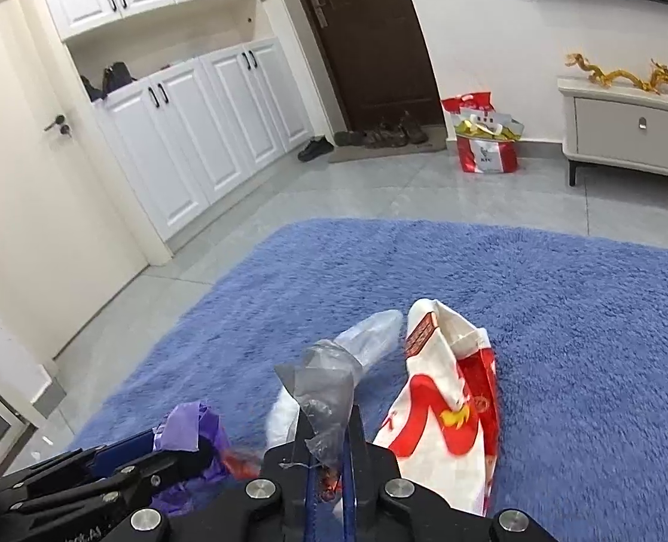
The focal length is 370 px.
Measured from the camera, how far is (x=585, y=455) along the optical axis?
0.431 feet

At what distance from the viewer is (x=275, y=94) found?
229.6 cm

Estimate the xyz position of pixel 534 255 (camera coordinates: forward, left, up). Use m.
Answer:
(0.258, -0.155, 0.016)

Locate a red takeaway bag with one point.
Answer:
(485, 144)

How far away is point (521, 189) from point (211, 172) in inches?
62.69

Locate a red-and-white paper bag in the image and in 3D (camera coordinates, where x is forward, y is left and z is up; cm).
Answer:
[446,411], at (15.5, -5.2, -6.3)

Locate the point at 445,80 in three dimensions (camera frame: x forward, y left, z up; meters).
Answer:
(1.537, -0.524, 0.924)

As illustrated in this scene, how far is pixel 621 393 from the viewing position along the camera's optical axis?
147 millimetres

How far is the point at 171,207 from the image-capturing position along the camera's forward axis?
5.904 feet

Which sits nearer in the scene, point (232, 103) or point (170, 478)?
point (170, 478)

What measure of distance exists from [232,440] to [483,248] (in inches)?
9.33

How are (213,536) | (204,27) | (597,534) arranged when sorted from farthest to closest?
(204,27)
(597,534)
(213,536)

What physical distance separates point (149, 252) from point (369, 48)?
6.203 ft

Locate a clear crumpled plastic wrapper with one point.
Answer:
(322, 388)

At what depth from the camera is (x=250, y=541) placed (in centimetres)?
5.8

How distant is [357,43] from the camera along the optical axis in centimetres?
218.5

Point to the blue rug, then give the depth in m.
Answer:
(590, 393), 0.156 m

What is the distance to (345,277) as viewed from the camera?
312 mm

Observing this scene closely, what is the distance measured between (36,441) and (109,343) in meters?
0.54

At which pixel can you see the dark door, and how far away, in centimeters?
[357,11], 202.3 centimeters

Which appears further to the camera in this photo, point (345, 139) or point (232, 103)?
point (345, 139)

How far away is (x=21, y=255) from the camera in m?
1.27
